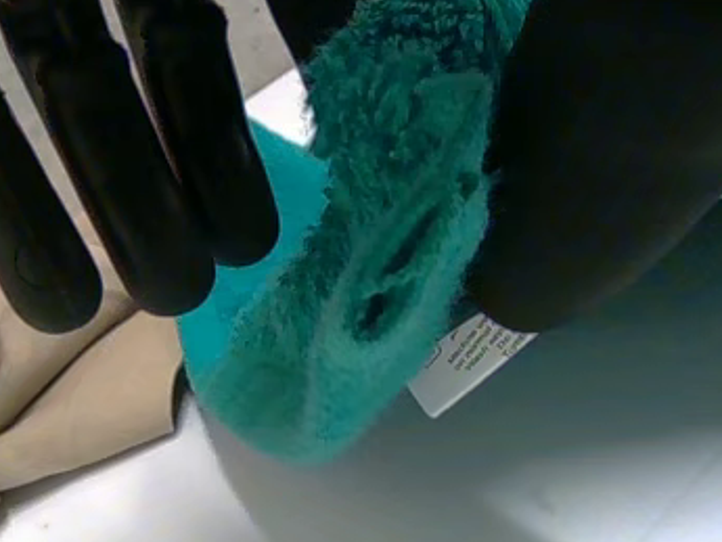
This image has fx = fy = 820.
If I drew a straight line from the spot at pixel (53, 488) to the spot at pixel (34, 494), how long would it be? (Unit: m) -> Straight line: 0.008 m.
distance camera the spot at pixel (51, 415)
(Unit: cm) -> Looks like 25.7 cm.
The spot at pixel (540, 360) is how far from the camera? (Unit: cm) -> Close to 21.3 cm.
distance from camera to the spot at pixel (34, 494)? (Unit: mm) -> Looks like 257 mm.
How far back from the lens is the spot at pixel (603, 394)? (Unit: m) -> That's 0.197 m.
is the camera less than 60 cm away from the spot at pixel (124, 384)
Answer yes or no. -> yes
